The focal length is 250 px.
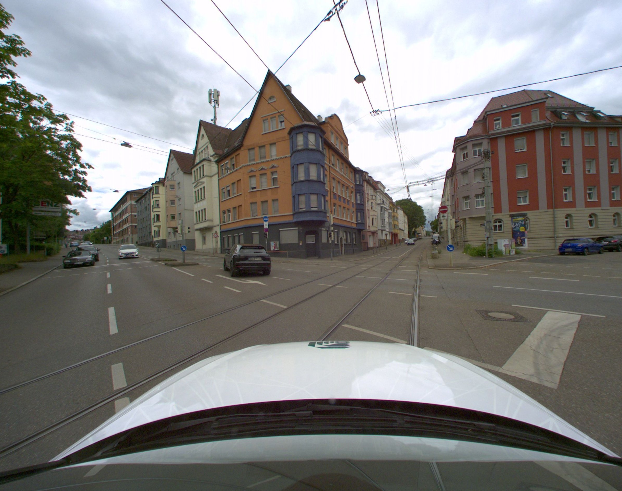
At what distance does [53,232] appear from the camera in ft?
142

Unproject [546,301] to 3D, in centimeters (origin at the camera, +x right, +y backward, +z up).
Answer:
(599, -609, -140)

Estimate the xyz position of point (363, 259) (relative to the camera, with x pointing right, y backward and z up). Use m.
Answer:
(5.48, -26.19, -1.46)

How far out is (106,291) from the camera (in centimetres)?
1032

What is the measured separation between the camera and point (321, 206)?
91.8 ft

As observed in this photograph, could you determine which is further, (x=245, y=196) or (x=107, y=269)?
(x=245, y=196)

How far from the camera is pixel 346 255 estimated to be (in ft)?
109

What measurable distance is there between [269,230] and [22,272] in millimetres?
19359

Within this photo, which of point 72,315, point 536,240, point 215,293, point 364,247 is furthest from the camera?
point 364,247

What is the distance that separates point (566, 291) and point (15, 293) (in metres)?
20.4

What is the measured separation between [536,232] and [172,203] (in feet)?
197

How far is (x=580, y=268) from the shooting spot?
41.5 feet

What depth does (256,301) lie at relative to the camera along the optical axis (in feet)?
24.9

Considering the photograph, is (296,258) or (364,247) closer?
(296,258)

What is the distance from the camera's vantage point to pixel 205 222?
39.4 metres

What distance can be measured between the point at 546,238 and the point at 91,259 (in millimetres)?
47187

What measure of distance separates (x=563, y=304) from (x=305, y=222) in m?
23.5

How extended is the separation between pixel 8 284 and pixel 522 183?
45.4m

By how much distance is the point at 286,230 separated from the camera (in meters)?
29.8

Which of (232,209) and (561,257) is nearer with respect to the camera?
(561,257)

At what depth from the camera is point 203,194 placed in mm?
40005

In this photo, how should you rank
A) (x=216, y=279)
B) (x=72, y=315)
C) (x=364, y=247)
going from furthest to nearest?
(x=364, y=247) > (x=216, y=279) > (x=72, y=315)

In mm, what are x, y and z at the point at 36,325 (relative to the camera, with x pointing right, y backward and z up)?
(-6270, -6198, -1806)
